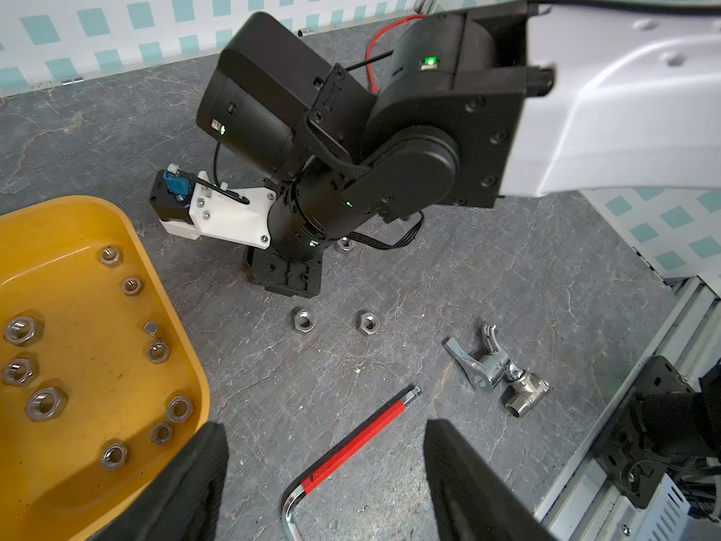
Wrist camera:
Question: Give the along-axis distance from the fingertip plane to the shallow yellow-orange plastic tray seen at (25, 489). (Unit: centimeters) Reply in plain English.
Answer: To be level with the shallow yellow-orange plastic tray seen at (25, 489), the gripper must still advance 8.1 cm.

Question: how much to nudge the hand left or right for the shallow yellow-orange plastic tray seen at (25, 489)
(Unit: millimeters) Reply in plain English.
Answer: Measured sideways from the fingers, the position of the shallow yellow-orange plastic tray seen at (25, 489) is 236 mm to the left.

